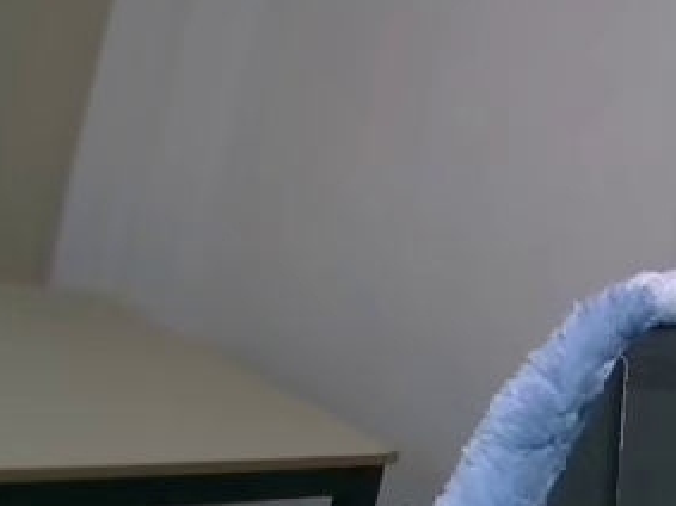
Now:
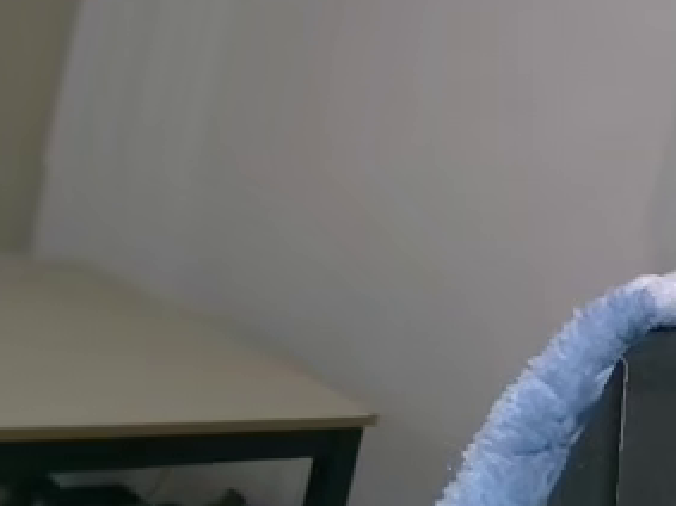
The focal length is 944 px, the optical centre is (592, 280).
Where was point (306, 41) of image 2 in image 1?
[326, 74]
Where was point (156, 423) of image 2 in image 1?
[173, 459]
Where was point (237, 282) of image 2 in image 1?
[254, 315]
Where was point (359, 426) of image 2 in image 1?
[379, 464]
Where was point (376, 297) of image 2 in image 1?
[394, 330]
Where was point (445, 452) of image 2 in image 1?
hidden
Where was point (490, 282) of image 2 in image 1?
[511, 316]
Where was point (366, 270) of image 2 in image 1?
[385, 303]
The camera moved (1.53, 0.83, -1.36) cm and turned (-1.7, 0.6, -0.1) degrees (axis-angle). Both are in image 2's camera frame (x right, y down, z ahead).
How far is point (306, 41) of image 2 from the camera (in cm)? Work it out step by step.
Same point in image 1: (326, 74)
Lens distortion: small
Corrected for the turn = (326, 74) rotated by (1.7, -0.6, 0.1) degrees = (314, 43)
Shift in x = 314 - 306 = 8 px, too small to triangulate
Estimated depth ~ 159.7 cm
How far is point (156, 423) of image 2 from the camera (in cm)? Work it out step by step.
Same point in image 1: (173, 459)
Lens distortion: small
Corrected for the turn = (173, 459) rotated by (1.7, -0.6, 0.1) degrees = (163, 430)
Shift in x = 163 - 156 = 7 px, too small to triangulate
Estimated depth ~ 119.2 cm
